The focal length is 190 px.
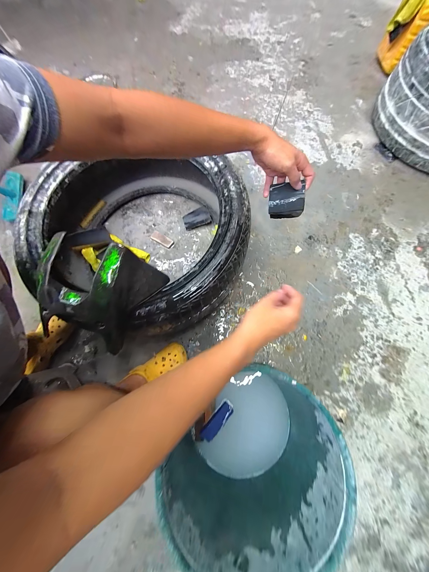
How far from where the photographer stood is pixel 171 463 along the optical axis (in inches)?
13.47

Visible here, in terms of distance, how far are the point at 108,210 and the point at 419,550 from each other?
1.446m

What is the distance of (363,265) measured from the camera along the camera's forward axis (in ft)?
2.388

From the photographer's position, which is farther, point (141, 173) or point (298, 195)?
point (141, 173)

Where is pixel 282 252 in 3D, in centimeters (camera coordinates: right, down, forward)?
(27.3, -13.5, 76.1)

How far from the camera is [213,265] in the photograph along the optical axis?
18.73 inches

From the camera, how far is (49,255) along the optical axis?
409 mm

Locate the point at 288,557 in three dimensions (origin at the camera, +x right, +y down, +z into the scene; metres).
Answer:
(0.118, 0.432, 0.301)

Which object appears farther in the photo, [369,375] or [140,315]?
[369,375]

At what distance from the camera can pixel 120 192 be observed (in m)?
0.799

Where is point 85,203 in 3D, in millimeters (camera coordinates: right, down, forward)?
(-525, -334, 769)

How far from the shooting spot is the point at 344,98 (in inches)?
38.73

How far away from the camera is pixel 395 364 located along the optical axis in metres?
0.624

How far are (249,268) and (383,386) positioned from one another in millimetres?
577

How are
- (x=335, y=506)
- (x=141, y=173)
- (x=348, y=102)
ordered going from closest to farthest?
(x=335, y=506) → (x=141, y=173) → (x=348, y=102)

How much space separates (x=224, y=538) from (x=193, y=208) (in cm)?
91.2

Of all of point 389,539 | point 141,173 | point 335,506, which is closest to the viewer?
point 335,506

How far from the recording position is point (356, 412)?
0.591 meters

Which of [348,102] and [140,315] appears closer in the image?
[140,315]

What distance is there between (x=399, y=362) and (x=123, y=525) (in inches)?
38.18

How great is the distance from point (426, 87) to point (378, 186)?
321 mm

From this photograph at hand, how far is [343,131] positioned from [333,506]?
1330 mm

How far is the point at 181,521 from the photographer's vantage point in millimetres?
314
